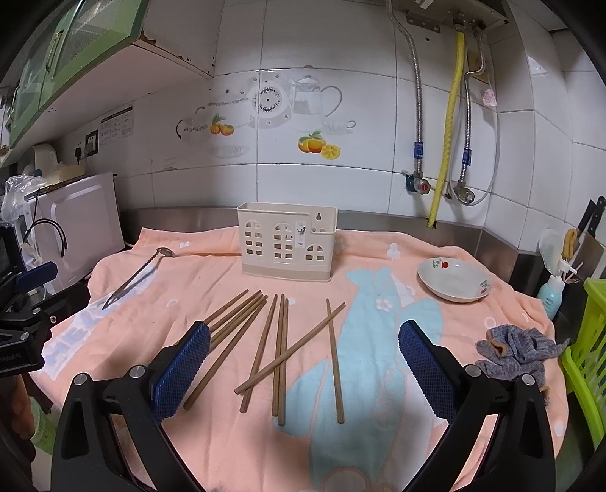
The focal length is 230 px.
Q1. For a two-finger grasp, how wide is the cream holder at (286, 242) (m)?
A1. 0.189 meters

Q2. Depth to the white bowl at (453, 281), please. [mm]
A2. 459 millimeters

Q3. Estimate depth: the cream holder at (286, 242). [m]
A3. 0.444 meters

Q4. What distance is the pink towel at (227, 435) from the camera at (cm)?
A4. 18.2 centimeters

